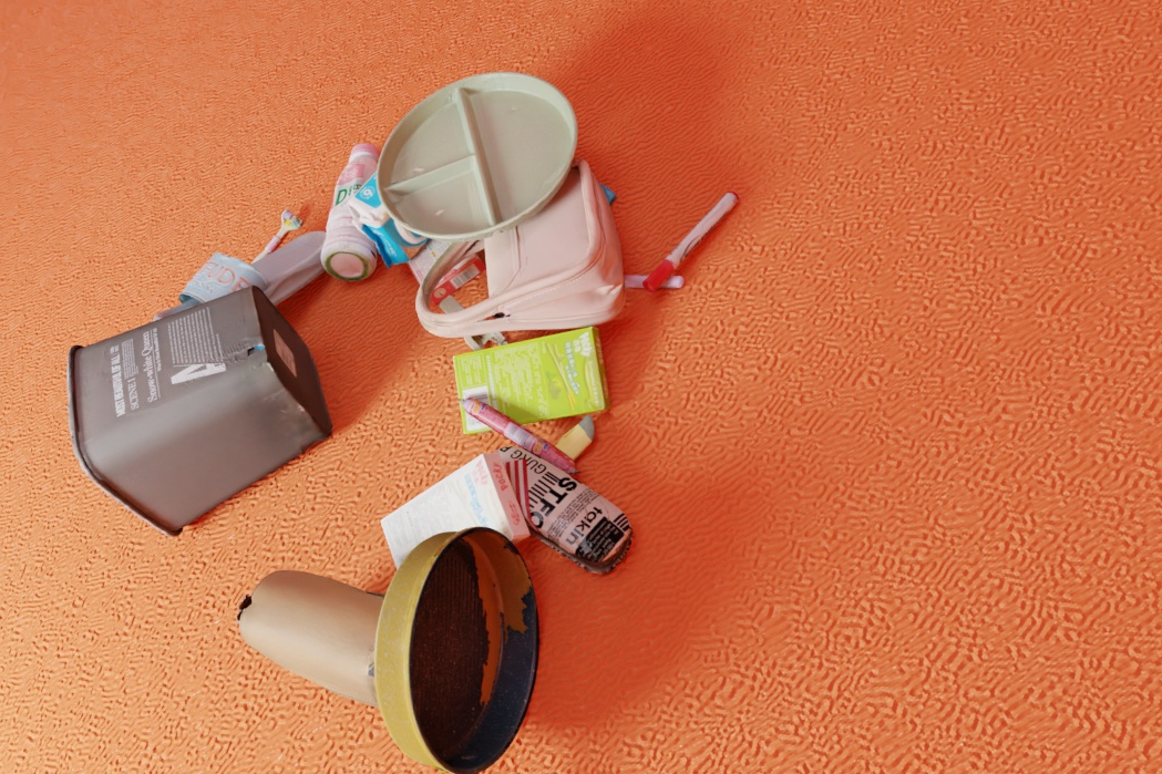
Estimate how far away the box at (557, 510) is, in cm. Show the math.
Edge pixels: (497, 453), (631, 543)
True size ≈ 15.2 cm
Size in the image = √((631 - 497)² + (543 - 453)²) = 161 px
Focal length ≈ 1020 px
Depth = focal length · true size / size in the image = 1020 · 15.2 / 161 = 96.3 cm
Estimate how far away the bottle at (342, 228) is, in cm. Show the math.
Edge pixels: (355, 145), (354, 281)
True size ≈ 17.2 cm
Size in the image = √((355 - 354)² + (281 - 145)²) = 136 px
Depth = focal length · true size / size in the image = 1020 · 17.2 / 136 = 129.0 cm
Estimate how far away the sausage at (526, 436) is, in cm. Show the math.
Edge pixels: (462, 399), (577, 471)
True size ≈ 13.5 cm
Size in the image = √((577 - 462)² + (471 - 399)²) = 136 px
Depth = focal length · true size / size in the image = 1020 · 13.5 / 136 = 101.2 cm
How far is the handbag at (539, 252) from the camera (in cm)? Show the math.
Edge pixels: (424, 329), (611, 206)
True size ≈ 23.7 cm
Size in the image = √((611 - 424)² + (329 - 206)²) = 224 px
Depth = focal length · true size / size in the image = 1020 · 23.7 / 224 = 107.9 cm
